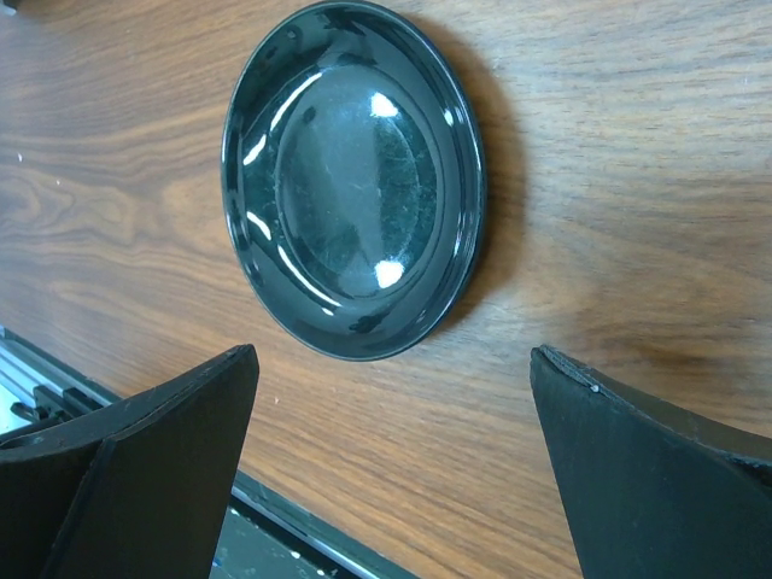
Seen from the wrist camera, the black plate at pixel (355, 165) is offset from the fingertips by 17 millimeters left.
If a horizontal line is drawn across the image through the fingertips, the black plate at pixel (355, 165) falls above it.
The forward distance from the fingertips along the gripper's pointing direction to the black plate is 99 millimeters.
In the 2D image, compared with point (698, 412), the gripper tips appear higher.
